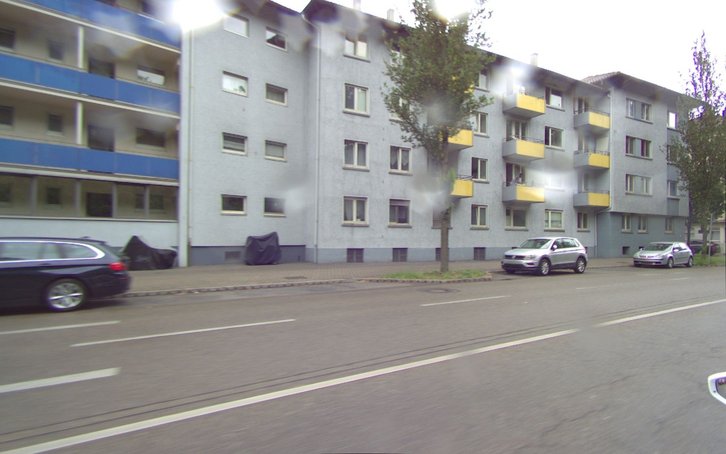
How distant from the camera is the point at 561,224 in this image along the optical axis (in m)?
26.1

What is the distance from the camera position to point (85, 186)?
14.5 m

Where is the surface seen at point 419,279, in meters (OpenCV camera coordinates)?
(1.84, 1.62, 12.76)

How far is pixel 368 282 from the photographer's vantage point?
11940 mm

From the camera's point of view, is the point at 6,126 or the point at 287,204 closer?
the point at 6,126

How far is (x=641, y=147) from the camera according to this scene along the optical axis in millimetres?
28790

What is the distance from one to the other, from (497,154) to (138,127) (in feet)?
63.5

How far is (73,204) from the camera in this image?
13274 mm

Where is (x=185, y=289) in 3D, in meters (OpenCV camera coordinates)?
(-5.03, 1.61, 10.37)

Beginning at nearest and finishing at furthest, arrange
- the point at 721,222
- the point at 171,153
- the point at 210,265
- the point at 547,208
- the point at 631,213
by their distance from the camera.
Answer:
the point at 210,265 < the point at 171,153 < the point at 547,208 < the point at 631,213 < the point at 721,222

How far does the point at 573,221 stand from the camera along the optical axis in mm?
26685

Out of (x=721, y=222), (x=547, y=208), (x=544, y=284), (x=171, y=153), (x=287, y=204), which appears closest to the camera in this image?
(x=544, y=284)

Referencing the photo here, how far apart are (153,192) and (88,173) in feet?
9.47

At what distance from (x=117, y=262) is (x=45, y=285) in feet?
4.08

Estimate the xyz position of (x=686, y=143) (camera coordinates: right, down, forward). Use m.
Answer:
(22.00, -5.68, 25.56)

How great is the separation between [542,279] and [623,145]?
22097mm

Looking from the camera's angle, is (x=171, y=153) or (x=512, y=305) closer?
(x=512, y=305)

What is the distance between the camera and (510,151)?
22552 millimetres

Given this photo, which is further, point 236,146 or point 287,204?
point 287,204

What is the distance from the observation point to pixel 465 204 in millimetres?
22015

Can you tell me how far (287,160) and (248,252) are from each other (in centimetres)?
492

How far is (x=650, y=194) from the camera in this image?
29.0 meters

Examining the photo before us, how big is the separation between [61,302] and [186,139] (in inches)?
375
